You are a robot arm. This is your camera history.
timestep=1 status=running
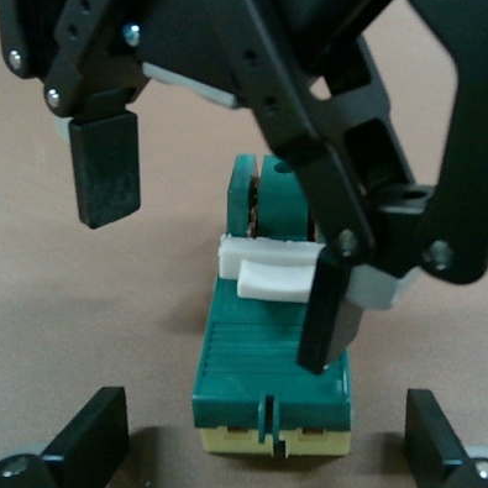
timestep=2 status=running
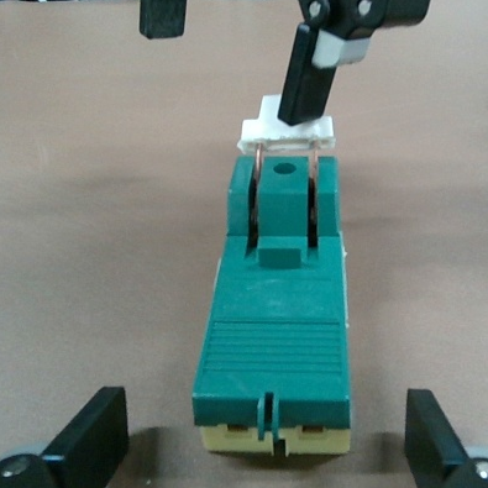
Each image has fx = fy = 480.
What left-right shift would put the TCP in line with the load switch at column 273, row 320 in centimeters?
0.4 centimetres to the right

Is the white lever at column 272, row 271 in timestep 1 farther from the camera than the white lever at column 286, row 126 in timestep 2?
no

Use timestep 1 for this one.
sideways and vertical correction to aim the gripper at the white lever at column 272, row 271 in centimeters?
0.3 centimetres to the right; 5.4 centimetres up

